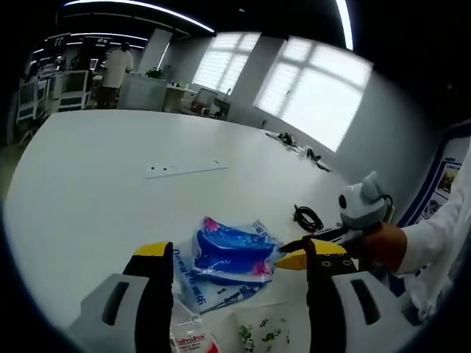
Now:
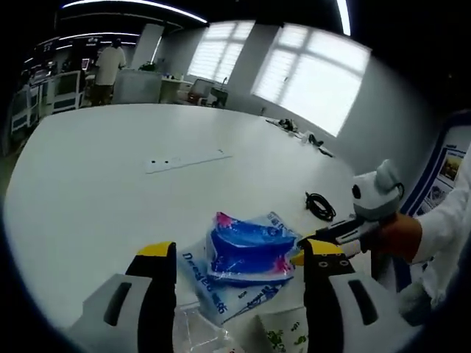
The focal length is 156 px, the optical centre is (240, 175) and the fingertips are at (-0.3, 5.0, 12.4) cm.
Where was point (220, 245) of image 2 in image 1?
[205, 244]
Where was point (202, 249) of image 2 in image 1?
[188, 247]
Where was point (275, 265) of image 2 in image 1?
[254, 267]
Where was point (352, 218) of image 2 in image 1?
[338, 226]
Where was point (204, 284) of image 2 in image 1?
[187, 277]
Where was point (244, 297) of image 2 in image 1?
[223, 293]
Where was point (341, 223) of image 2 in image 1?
[326, 230]
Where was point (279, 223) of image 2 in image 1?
[263, 232]
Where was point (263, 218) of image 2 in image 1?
[248, 226]
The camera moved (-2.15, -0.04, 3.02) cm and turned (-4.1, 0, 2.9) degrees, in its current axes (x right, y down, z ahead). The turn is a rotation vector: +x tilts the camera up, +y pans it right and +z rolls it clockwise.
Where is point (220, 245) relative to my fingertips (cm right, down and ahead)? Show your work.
Same point in image 1: (205, 244)
Lens distortion: too large to triangulate
Depth ≈ 18.1 cm
Right of the camera ≈ -2.5 cm
Down from the camera ≈ 8.8 cm
Offset = (right, down, depth) - fingertips = (-2.5, 8.8, 18.1) - (-0.3, 5.0, 12.4) = (-2.2, 3.8, 5.7) cm
Between the fingers? no
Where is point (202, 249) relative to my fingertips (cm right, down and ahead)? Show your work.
Same point in image 1: (188, 247)
Lens distortion: too large to triangulate
Depth ≈ 17.7 cm
Right of the camera ≈ -4.8 cm
Down from the camera ≈ 9.5 cm
Offset = (right, down, depth) - fingertips = (-4.8, 9.5, 17.7) - (-0.3, 5.0, 12.4) = (-4.5, 4.5, 5.3) cm
Between the fingers? no
